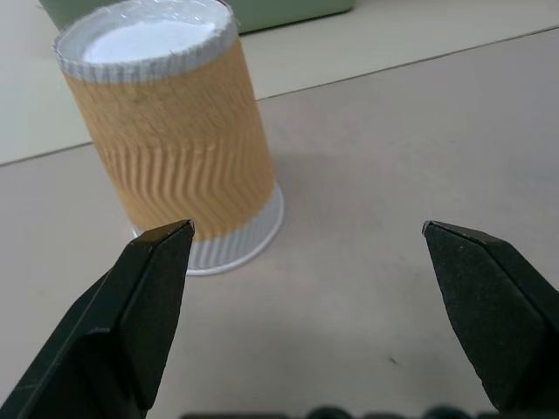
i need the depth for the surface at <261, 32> 0.292 m
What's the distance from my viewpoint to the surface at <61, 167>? 0.187 m
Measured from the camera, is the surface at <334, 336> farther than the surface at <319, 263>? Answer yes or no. no
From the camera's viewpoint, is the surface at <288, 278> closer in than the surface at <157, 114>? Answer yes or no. no
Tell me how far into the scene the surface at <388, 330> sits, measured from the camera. 0.119 m
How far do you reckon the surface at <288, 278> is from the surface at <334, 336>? 0.029 m
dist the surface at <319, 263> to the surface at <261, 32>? 0.234 m
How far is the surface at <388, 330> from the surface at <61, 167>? 0.184 m
